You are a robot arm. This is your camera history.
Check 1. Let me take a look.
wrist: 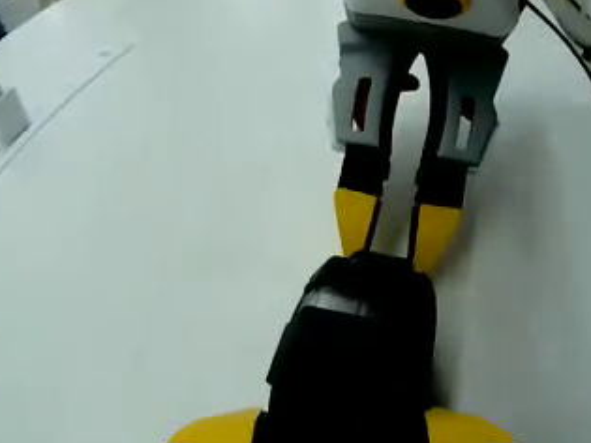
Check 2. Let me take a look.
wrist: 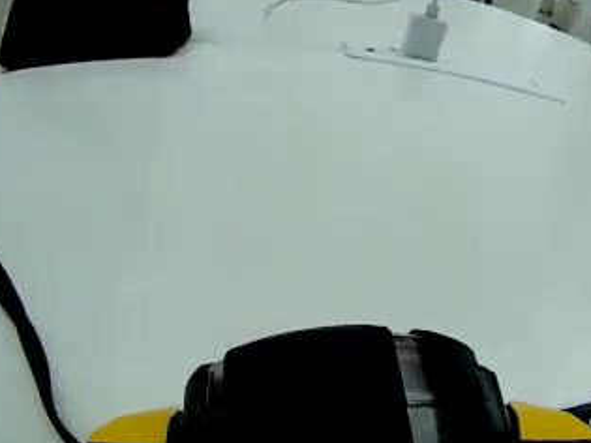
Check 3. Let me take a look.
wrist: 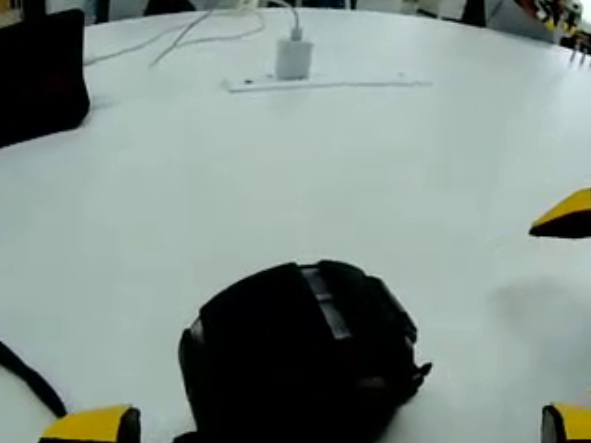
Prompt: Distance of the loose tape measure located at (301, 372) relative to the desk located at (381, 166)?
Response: Approx. 10.7 inches

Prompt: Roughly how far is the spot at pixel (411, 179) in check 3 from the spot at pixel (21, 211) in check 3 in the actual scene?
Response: Approx. 13.6 inches

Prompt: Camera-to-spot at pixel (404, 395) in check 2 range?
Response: Approx. 2.7 inches

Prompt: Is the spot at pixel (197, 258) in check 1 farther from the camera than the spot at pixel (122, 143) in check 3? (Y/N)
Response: N

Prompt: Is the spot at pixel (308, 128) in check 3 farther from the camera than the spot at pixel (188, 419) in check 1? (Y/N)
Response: Y

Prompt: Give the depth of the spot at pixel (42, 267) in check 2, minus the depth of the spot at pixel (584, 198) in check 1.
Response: -2.1 inches

